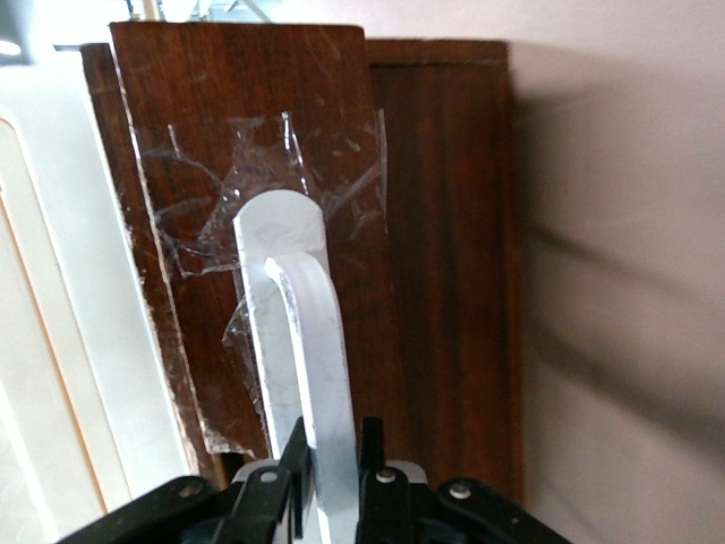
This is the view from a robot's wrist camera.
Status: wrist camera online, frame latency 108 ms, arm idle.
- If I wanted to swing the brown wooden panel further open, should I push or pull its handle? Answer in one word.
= Pull
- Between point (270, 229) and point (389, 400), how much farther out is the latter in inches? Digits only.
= 1.4
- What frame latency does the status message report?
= 108 ms
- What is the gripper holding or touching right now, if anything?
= The black gripper fingers are around the white handle on the brown wooden panel.
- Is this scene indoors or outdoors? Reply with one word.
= Indoors
